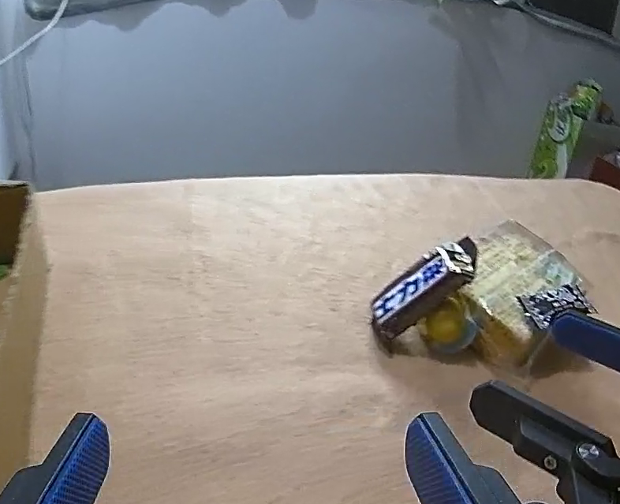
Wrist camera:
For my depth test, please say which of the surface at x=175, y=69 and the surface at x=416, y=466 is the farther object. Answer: From the camera's viewpoint, the farther of the surface at x=175, y=69 and the surface at x=416, y=466 is the surface at x=175, y=69.
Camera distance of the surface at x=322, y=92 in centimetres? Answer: The camera is separated from the surface at x=322, y=92 by 83 centimetres.
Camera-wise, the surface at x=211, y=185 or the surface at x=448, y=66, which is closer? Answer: Of the surface at x=211, y=185 and the surface at x=448, y=66, nearest the camera position is the surface at x=211, y=185.
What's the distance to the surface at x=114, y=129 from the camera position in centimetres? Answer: The distance from the camera to the surface at x=114, y=129 is 76 centimetres.
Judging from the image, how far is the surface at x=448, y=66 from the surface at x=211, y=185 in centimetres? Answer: The surface at x=211, y=185 lies at a distance from the surface at x=448, y=66 of about 66 centimetres.
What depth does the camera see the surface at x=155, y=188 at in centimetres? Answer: The surface at x=155, y=188 sits 40 centimetres from the camera.
